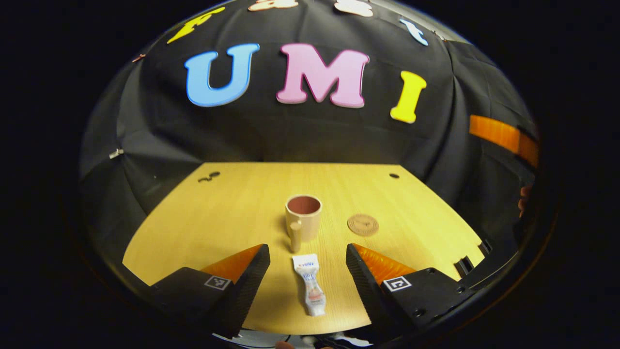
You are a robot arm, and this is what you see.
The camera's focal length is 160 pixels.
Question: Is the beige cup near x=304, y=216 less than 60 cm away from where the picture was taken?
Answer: yes

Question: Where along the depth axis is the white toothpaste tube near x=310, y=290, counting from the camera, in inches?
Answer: approximately 8.2 in

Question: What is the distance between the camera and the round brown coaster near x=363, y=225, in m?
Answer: approximately 0.393 m

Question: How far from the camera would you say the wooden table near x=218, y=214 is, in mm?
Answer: approximately 388 mm

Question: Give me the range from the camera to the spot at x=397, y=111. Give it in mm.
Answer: approximately 580 mm

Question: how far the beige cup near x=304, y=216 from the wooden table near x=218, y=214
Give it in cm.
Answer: approximately 27.8 cm

